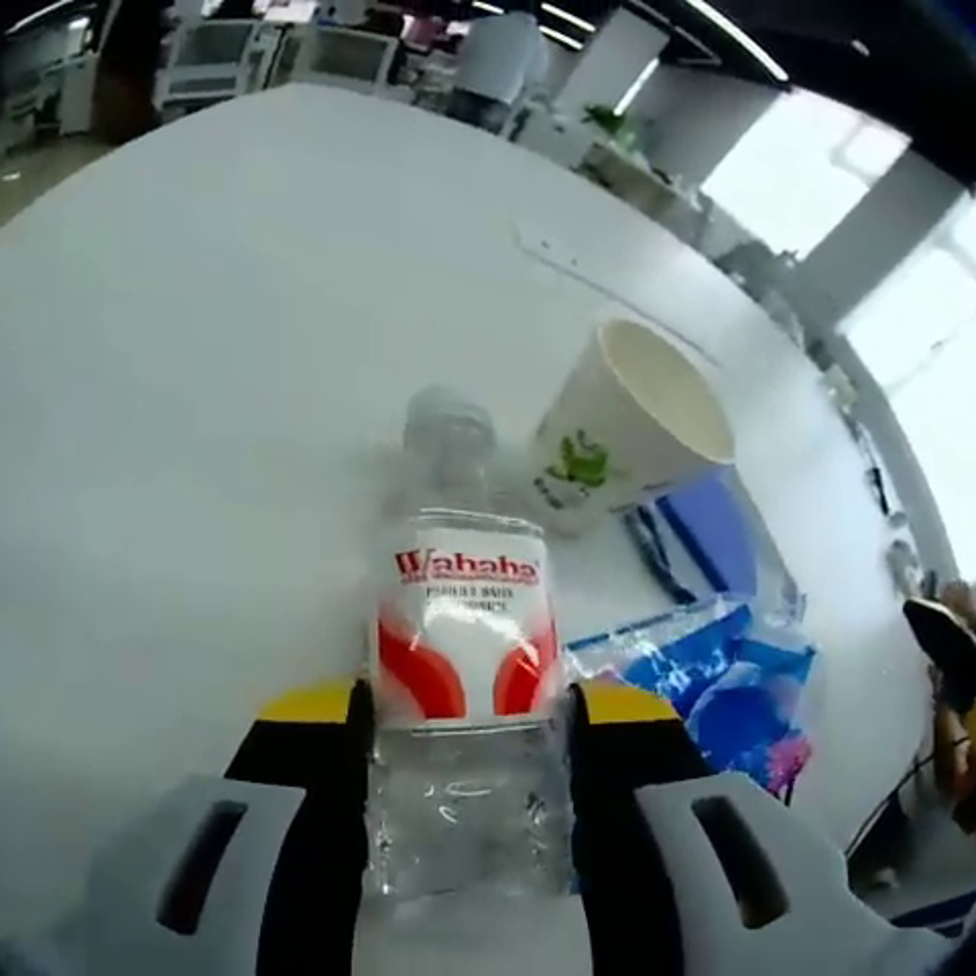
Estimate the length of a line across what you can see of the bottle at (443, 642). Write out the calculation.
Real size: about 4.8 cm
Edge pixels: (371, 642), (556, 642)
Apparent size = 556 - 371 = 185 px
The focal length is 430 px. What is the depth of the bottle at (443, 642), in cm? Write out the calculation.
Distance from the camera = focal length * real size / apparent size = 430 * 4.8 / 185 = 11.2 cm
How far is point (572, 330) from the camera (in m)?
0.297
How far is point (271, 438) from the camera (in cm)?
16.3
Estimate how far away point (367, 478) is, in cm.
17.2
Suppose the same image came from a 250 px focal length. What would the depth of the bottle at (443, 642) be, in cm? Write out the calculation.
Distance from the camera = focal length * real size / apparent size = 250 * 4.8 / 185 = 6.5 cm
